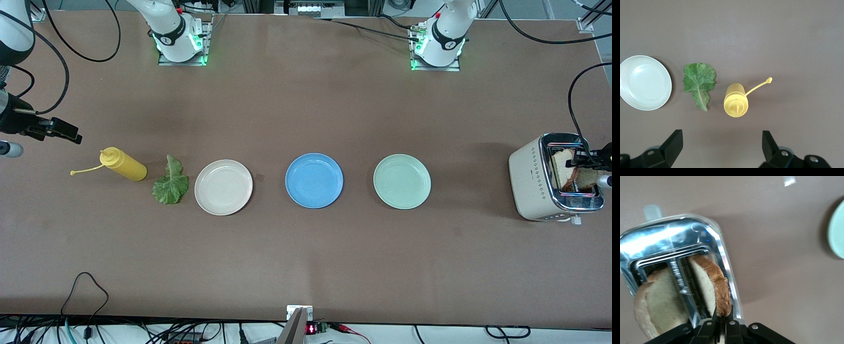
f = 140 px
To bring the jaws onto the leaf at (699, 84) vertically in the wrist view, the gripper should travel 2.3 cm up.
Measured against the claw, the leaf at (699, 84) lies left.
